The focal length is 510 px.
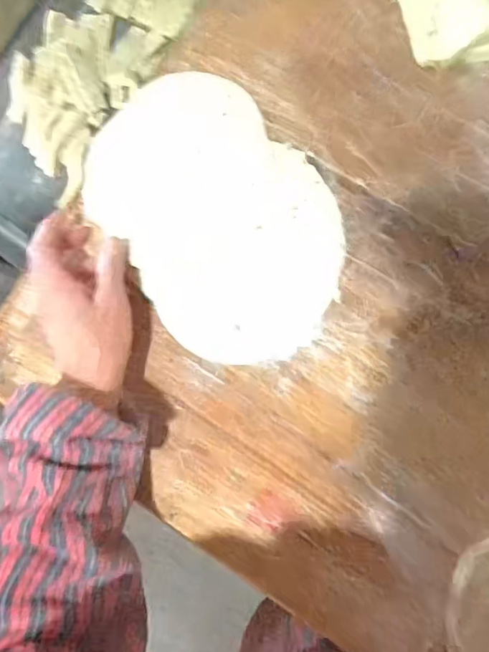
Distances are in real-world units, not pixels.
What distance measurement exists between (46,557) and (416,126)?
1.350 feet

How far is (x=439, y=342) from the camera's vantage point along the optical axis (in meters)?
0.397

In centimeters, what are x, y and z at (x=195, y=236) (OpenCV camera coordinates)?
(-4.0, -7.3, 41.5)

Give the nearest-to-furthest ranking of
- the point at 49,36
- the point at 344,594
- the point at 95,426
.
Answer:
1. the point at 95,426
2. the point at 344,594
3. the point at 49,36

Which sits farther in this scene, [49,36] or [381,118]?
[49,36]

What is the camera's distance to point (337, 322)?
407mm

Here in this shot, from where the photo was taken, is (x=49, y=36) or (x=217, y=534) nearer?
(x=217, y=534)

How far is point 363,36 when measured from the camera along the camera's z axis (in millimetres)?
435

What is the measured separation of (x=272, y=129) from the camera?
1.422ft

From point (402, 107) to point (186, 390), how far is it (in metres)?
0.291

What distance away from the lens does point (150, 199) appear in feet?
1.359

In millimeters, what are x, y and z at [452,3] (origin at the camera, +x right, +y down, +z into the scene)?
(162, -253, 402)

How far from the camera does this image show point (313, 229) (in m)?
0.415

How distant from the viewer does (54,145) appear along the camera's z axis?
783 millimetres

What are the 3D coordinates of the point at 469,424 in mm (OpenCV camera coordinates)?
(170, 74, 388)

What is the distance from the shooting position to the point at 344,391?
40.4 centimetres

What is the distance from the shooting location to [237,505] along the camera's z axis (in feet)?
1.319

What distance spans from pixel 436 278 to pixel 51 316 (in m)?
0.295

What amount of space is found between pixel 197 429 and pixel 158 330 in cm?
8.7

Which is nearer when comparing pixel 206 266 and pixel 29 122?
pixel 206 266

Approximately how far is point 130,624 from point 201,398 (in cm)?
16.4

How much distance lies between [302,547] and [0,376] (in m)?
0.285

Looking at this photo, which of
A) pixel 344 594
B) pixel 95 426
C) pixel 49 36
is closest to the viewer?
pixel 95 426
